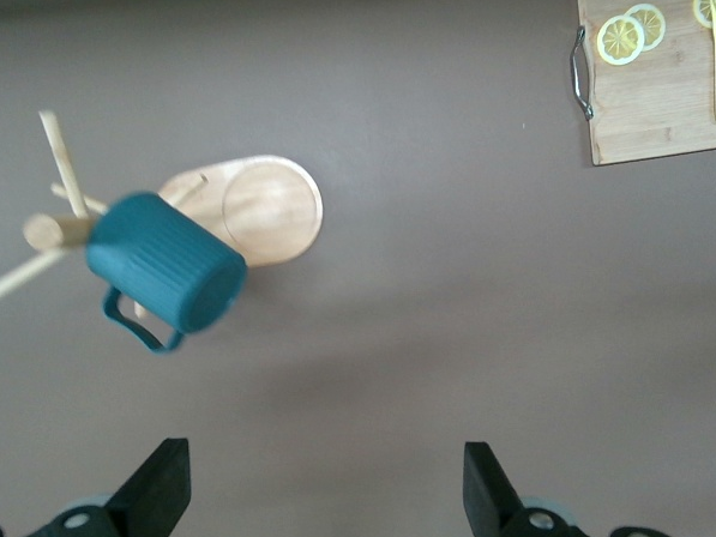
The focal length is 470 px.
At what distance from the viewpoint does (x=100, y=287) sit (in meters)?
0.60

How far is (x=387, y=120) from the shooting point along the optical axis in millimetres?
596

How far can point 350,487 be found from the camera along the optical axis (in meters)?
0.65

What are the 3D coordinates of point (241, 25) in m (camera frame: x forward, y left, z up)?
(0.574, 0.144, 0.301)

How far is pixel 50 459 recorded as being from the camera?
0.62 m

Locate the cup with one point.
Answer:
(164, 266)

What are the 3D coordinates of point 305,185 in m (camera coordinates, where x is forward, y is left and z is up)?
(0.591, 0.067, 0.105)

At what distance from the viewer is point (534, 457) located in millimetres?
659

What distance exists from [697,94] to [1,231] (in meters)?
0.91

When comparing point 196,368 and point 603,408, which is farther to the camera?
point 603,408

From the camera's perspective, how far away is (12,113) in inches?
22.43

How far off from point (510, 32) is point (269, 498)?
701 mm

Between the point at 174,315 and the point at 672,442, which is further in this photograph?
the point at 672,442

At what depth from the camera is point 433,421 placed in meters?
0.65

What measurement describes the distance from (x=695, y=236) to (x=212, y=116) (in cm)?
66.7

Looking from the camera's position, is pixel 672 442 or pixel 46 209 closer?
pixel 46 209

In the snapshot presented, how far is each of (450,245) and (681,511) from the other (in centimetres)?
53.6

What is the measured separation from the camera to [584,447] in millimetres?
663
